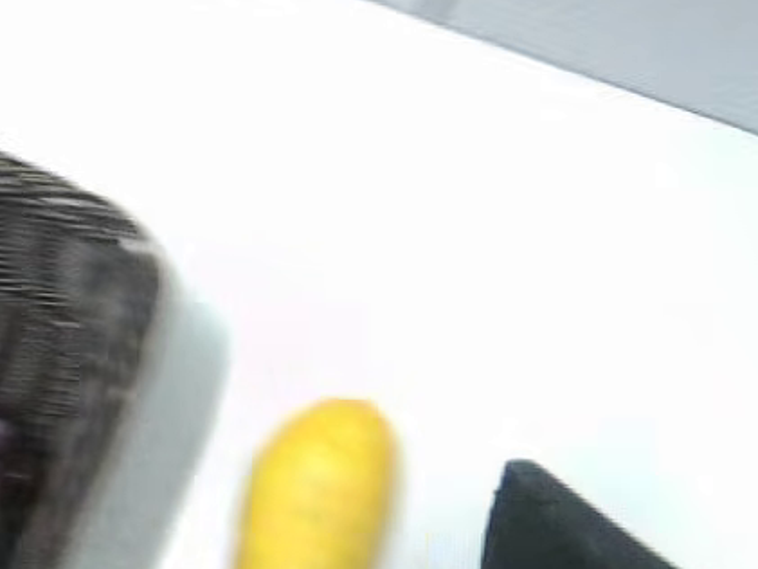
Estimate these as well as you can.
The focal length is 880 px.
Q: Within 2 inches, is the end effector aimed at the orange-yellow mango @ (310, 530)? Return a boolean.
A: false
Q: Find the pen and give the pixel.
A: can't see any pen
